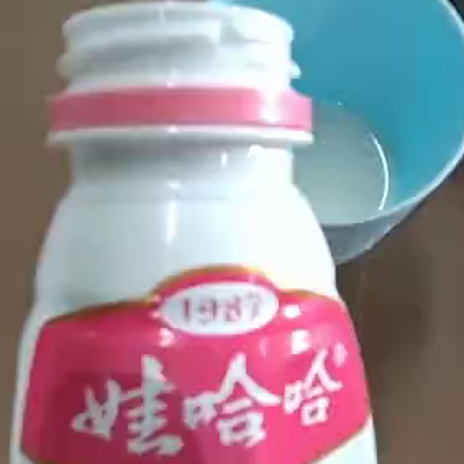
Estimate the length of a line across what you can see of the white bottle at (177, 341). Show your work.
True span ≈ 4.5 cm
Edge pixels: (20, 341), (356, 341)
Span in the image = 356 − 20 = 336 px
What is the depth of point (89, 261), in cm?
8.0
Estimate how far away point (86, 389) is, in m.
0.075
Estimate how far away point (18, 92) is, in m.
0.253
